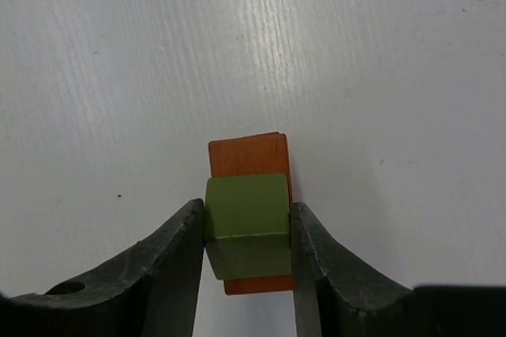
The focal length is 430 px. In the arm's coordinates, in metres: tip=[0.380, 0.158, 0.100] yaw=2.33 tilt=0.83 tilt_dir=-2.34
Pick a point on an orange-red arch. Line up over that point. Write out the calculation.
Orange-red arch: pixel (251, 155)
Going straight down, the gripper lands at: (247, 211)
Error right in the image: about 0.000 m
Error up in the image: about 0.019 m
Image right, in the arm's axes = (cos(yaw), sin(yaw)) = (cos(2.33), sin(2.33)) = (-0.688, 0.725)
Image up, in the arm's axes = (-sin(yaw), cos(yaw)) = (-0.725, -0.688)
Move = error right * image right + error up * image up = 0.000 * (-0.688, 0.725) + 0.019 * (-0.725, -0.688) = (-0.014, -0.013) m
New position = tip + move = (0.380, 0.158) + (-0.014, -0.013) = (0.366, 0.145) m
Distance to move = sqrt((-0.014)^2 + (-0.013)^2) = 0.019 m
Already lined up (within 0.02 m)? 0.019 < 0.02, so yes
